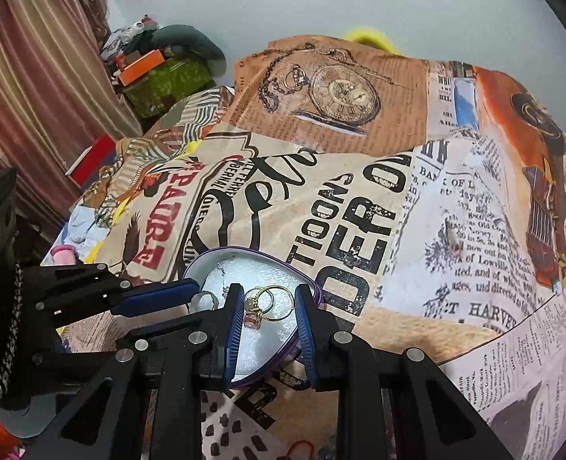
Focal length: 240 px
deeper of the point at x=163, y=217 and the point at x=257, y=77: The point at x=257, y=77
Euclidean the point at x=434, y=356–the point at x=176, y=84: 158.5 cm
Euclidean distance the point at x=257, y=77 to the point at x=196, y=87: 122.6 cm
the point at x=312, y=171 or the point at x=217, y=31 farther away: The point at x=217, y=31
distance the point at x=217, y=31 to the point at x=163, y=217: 147.9 cm
the point at x=196, y=87 compared to the point at x=434, y=356, nearer: The point at x=434, y=356
camera-to-point at x=176, y=84 distance: 115.7 cm
